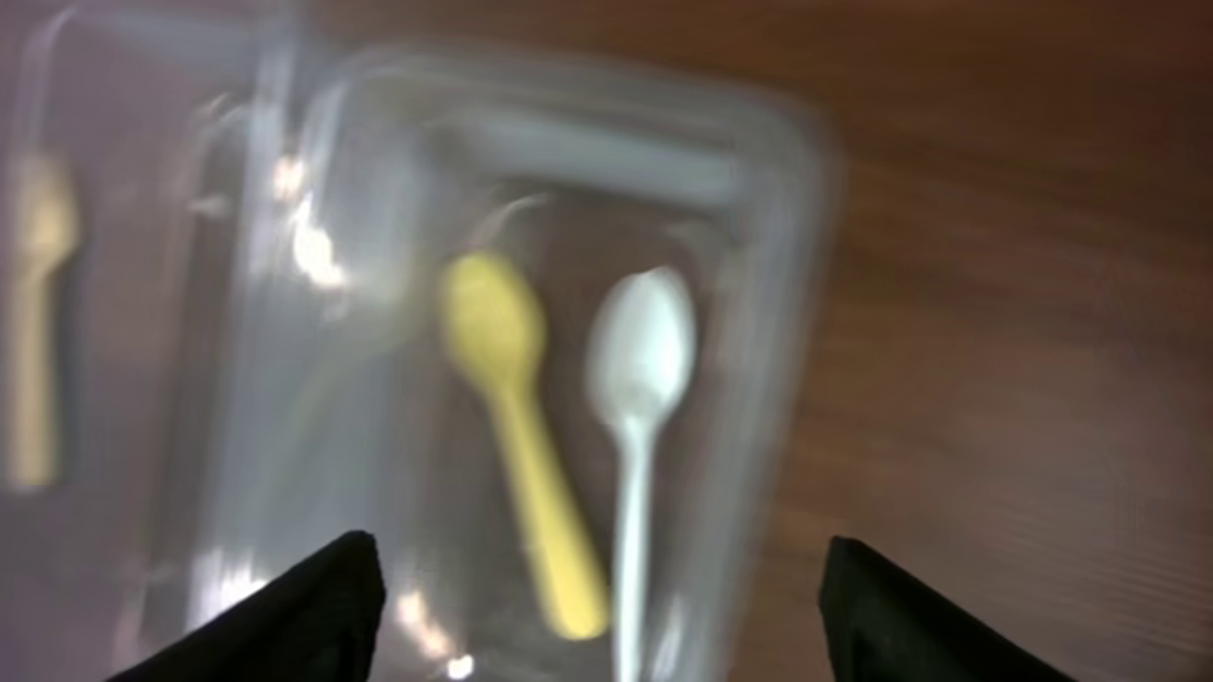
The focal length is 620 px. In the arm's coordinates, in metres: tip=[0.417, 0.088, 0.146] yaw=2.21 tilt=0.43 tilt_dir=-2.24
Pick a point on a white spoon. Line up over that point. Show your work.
White spoon: at (641, 340)
Where the gripper would land: (648, 423)
Error right in the picture ≈ -0.003 m
Error up in the picture ≈ 0.033 m
Picture right, in the arm's axes = (cos(yaw), sin(yaw)) = (cos(2.21), sin(2.21)) = (-0.597, 0.803)
Picture up, in the arm's axes = (-sin(yaw), cos(yaw)) = (-0.803, -0.597)
Move = error right * picture right + error up * picture up = -0.003 * (-0.597, 0.803) + 0.033 * (-0.803, -0.597) = (-0.025, -0.022) m
Target = tip + move = (0.417, 0.088) + (-0.025, -0.022) = (0.392, 0.066) m
Length of the move = sqrt((-0.025)^2 + (-0.022)^2) = 0.033 m
Lined up before the move (within 0.02 m)? 0.033 >= 0.02, so no
